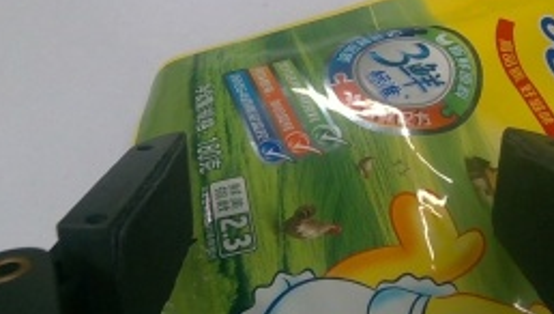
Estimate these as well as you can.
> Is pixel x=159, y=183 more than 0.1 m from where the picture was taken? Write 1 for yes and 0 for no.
0
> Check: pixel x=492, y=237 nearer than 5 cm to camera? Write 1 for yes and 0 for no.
0
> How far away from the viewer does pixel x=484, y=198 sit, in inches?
Around 4 in.
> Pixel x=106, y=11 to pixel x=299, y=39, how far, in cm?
~9 cm
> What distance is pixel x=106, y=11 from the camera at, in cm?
The depth is 19 cm.
